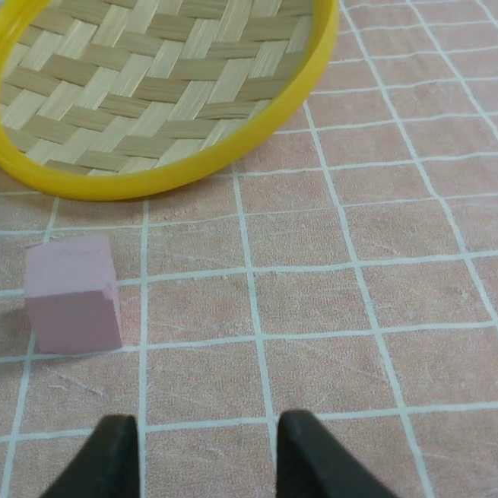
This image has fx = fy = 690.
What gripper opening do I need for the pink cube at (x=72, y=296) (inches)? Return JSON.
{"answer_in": 1.4}
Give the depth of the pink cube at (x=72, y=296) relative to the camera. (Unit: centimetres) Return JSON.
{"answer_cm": 26.6}
